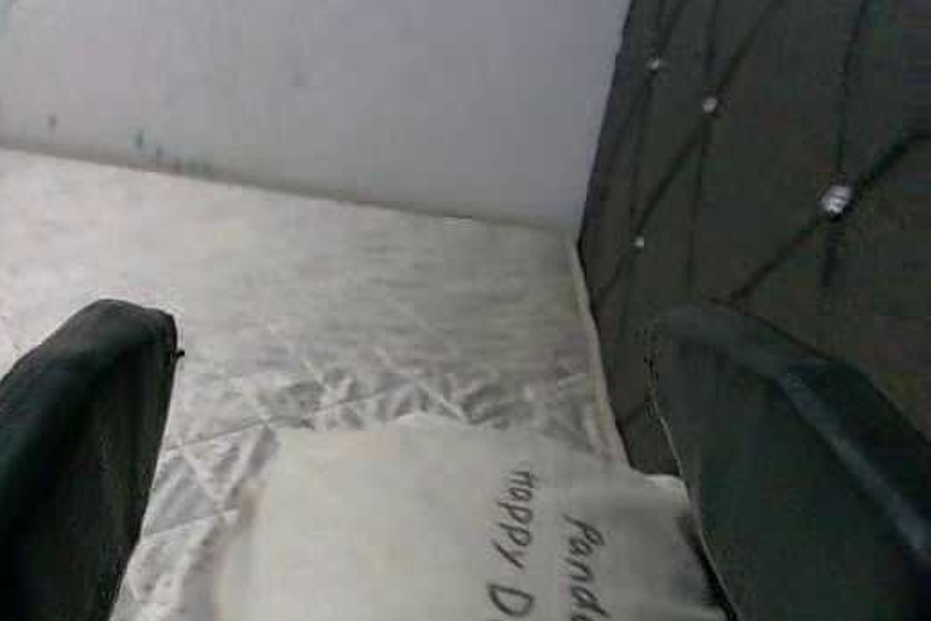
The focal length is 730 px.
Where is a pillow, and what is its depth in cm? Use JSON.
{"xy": [426, 564], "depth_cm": 38.6}
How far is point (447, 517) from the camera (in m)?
0.42
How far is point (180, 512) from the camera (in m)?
0.62
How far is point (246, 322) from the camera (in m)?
0.90
